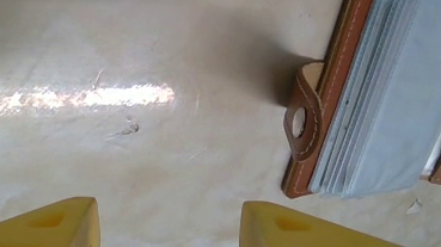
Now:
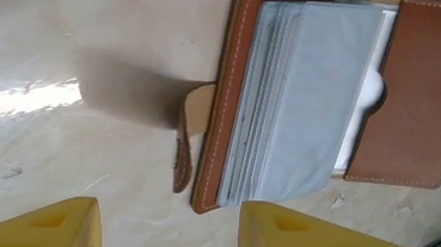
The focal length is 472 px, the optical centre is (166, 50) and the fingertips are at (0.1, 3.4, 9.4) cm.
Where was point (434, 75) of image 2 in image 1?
out of view
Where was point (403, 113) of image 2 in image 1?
out of view
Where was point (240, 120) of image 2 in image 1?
[344, 103]
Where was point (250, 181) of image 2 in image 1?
[346, 169]
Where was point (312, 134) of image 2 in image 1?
[412, 126]
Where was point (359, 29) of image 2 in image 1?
out of view
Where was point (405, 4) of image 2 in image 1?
out of view
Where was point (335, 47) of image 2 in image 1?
out of view
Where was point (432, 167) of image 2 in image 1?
out of view
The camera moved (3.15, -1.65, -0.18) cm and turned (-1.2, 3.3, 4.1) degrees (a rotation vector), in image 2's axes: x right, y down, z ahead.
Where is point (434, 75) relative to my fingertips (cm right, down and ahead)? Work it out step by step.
Match in image 1: out of view, so can't triangulate
Estimated depth ≈ 23.9 cm
Right of the camera = (x - centre x) * depth / focal length = (434 - 166) * 23.9 / 472 = 13.6 cm
Down from the camera = (y - centre y) * depth / focal length = (75 - 50) * 23.9 / 472 = 1.3 cm
From the fingertips = (right, down, depth) - fingertips = (13.6, 1.3, 23.9) - (0.1, 3.4, 9.4) = (13.5, -2.1, 14.5) cm
Between the fingers? no
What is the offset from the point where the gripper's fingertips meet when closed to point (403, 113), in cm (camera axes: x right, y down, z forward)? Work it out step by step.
Match in image 1: out of view, so can't triangulate
Estimated depth ≈ 24.4 cm
Right of the camera ≈ 12.4 cm
Down from the camera ≈ 3.3 cm
From the fingertips = (right, down, depth) - fingertips = (12.4, 3.3, 24.4) - (0.1, 3.4, 9.4) = (12.3, -0.1, 15.0) cm
Between the fingers? no
